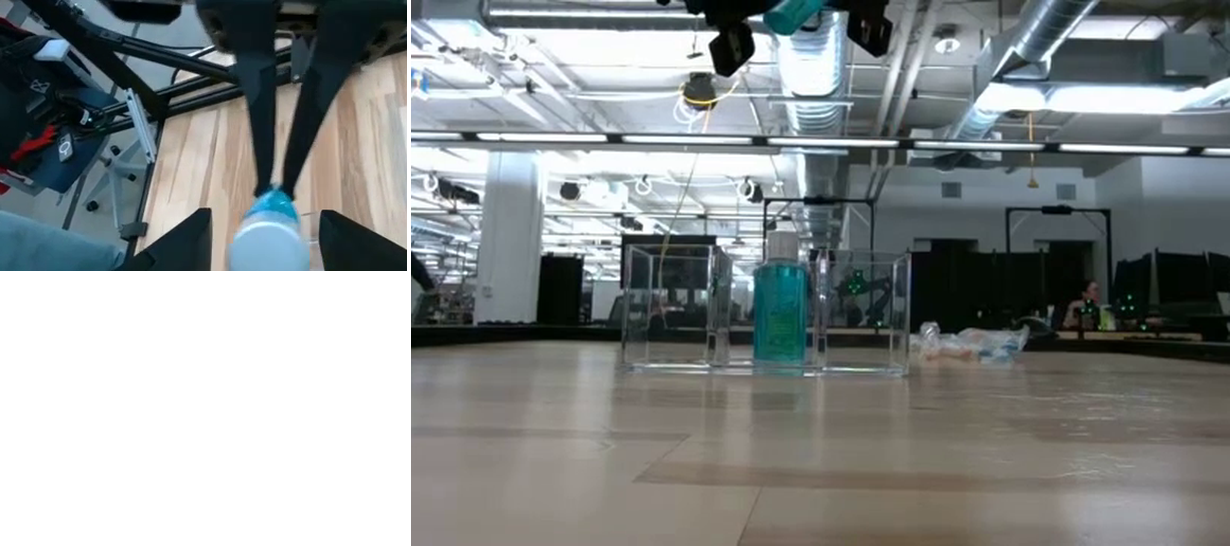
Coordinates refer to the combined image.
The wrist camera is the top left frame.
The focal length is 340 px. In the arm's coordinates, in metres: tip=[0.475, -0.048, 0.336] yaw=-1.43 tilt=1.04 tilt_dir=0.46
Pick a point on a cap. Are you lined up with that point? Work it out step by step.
Cap: at (267, 257)
Going straight down, the gripper lands at: (266, 222)
Error right in the image ~ 0.006 m
Error up in the image ~ -0.017 m
Image right, in the arm's axes = (cos(yaw), sin(yaw)) = (cos(-1.43), sin(-1.43)) = (0.140, -0.990)
Image up, in the arm's axes = (-sin(yaw), cos(yaw)) = (0.990, 0.140)
Move = error right * image right + error up * image up = 0.006 * (0.140, -0.990) + (-0.017) * (0.990, 0.140) = (-0.016, -0.008) m
Target = tip + move = (0.475, -0.048) + (-0.016, -0.008) = (0.459, -0.056) m
Length of the move = sqrt((-0.016)**2 + (-0.008)**2) = 0.018 m
Lined up (within 0.02 m)? 0.018 < 0.02, so yes
